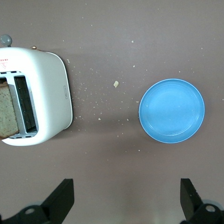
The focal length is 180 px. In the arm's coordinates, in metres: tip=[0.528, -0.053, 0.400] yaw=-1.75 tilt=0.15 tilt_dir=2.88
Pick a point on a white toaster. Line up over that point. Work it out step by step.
White toaster: at (49, 96)
Where the gripper would land: (137, 102)
Gap right in the image ≈ -0.201 m
Gap up in the image ≈ 0.044 m
Image right, in the arm's axes = (cos(yaw), sin(yaw)) = (cos(-1.75), sin(-1.75)) = (-0.178, -0.984)
Image up, in the arm's axes = (-sin(yaw), cos(yaw)) = (0.984, -0.178)
Move = gap right · image right + gap up · image up = -0.201 · (-0.178, -0.984) + 0.044 · (0.984, -0.178) = (0.079, 0.190) m
Goal = tip + move = (0.528, -0.053) + (0.079, 0.190) = (0.607, 0.137) m
Length of the move = √(0.079² + 0.190²) = 0.206 m
Lined up before the move (within 0.02 m)? 0.206 ≥ 0.02, so no
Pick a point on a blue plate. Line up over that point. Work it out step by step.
Blue plate: at (171, 110)
Where the gripper would land: (137, 102)
Gap right in the image ≈ 0.107 m
Gap up in the image ≈ -0.024 m
Image right, in the arm's axes = (cos(yaw), sin(yaw)) = (cos(-1.75), sin(-1.75)) = (-0.178, -0.984)
Image up, in the arm's axes = (-sin(yaw), cos(yaw)) = (0.984, -0.178)
Move = gap right · image right + gap up · image up = 0.107 · (-0.178, -0.984) + (-0.024) · (0.984, -0.178) = (-0.043, -0.101) m
Goal = tip + move = (0.528, -0.053) + (-0.043, -0.101) = (0.485, -0.154) m
Length of the move = √((-0.043)² + (-0.101)²) = 0.110 m
Lined up before the move (within 0.02 m)? 0.110 ≥ 0.02, so no
